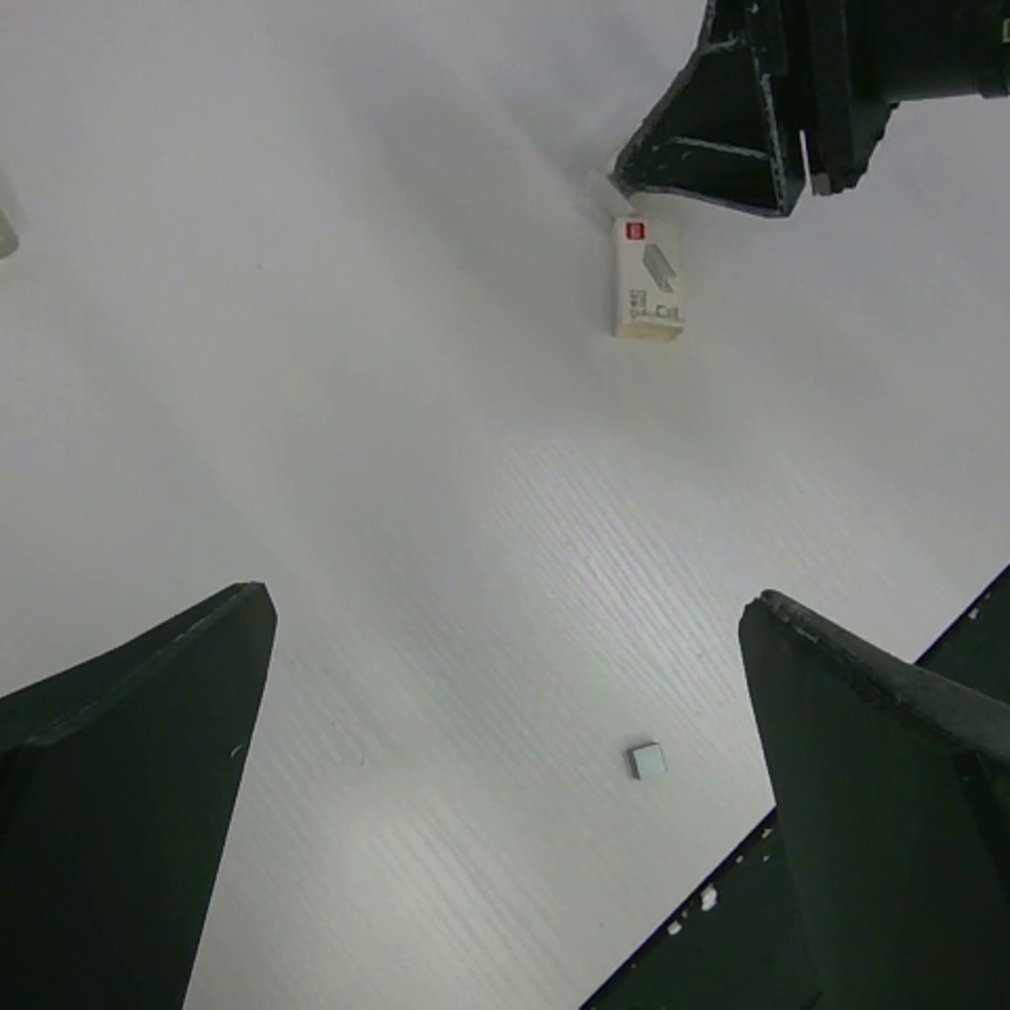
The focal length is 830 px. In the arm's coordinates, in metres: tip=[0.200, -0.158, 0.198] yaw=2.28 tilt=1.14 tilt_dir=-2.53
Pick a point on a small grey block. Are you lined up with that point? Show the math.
Small grey block: pixel (647, 758)
Going straight down, the gripper lands at: (407, 673)
Offset right in the picture: about 0.098 m
Offset up in the picture: about -0.033 m
Picture right, in the arm's axes = (cos(yaw), sin(yaw)) = (cos(2.28), sin(2.28)) = (-0.651, 0.759)
Picture up, in the arm's axes = (-sin(yaw), cos(yaw)) = (-0.759, -0.651)
Move = offset right * picture right + offset up * picture up = 0.098 * (-0.651, 0.759) + (-0.033) * (-0.759, -0.651) = (-0.039, 0.096) m
New position = tip + move = (0.200, -0.158) + (-0.039, 0.096) = (0.161, -0.062) m
Distance to move = sqrt((-0.039)^2 + 0.096^2) = 0.104 m
Lined up (within 0.02 m)? 0.104 >= 0.02, so no
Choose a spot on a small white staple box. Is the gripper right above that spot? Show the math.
Small white staple box: pixel (647, 243)
Going straight down, the gripper lands at: (407, 673)
Offset right in the picture: about 0.100 m
Offset up in the picture: about 0.190 m
Picture right, in the arm's axes = (cos(yaw), sin(yaw)) = (cos(2.28), sin(2.28)) = (-0.651, 0.759)
Picture up, in the arm's axes = (-sin(yaw), cos(yaw)) = (-0.759, -0.651)
Move = offset right * picture right + offset up * picture up = 0.100 * (-0.651, 0.759) + 0.190 * (-0.759, -0.651) = (-0.209, -0.048) m
New position = tip + move = (0.200, -0.158) + (-0.209, -0.048) = (-0.009, -0.206) m
Distance to move = sqrt((-0.209)^2 + (-0.048)^2) = 0.214 m
Lined up (within 0.02 m)? 0.214 >= 0.02, so no
